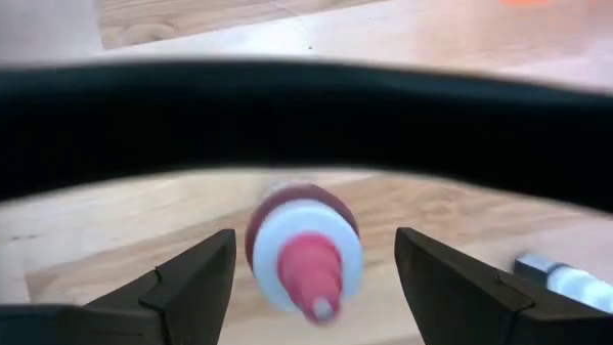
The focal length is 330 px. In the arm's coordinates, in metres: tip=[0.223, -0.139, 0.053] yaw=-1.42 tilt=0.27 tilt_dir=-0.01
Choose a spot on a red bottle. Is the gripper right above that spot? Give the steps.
Red bottle: at (303, 249)
Spot straight below the gripper: (318, 245)
Gap right in the image ≈ -0.006 m
Gap up in the image ≈ 0.004 m
Image right, in the arm's axes = (cos(yaw), sin(yaw)) = (cos(-1.42), sin(-1.42)) = (0.150, -0.989)
Image up, in the arm's axes = (-sin(yaw), cos(yaw)) = (0.989, 0.150)
Move = gap right × image right + gap up × image up = -0.006 × (0.150, -0.989) + 0.004 × (0.989, 0.150) = (0.003, 0.007) m
Goal = tip + move = (0.223, -0.139) + (0.003, 0.007) = (0.226, -0.132) m
Length of the move = √(0.003² + 0.007²) = 0.008 m
Lined up (within 0.02 m)? 0.008 < 0.02, so yes
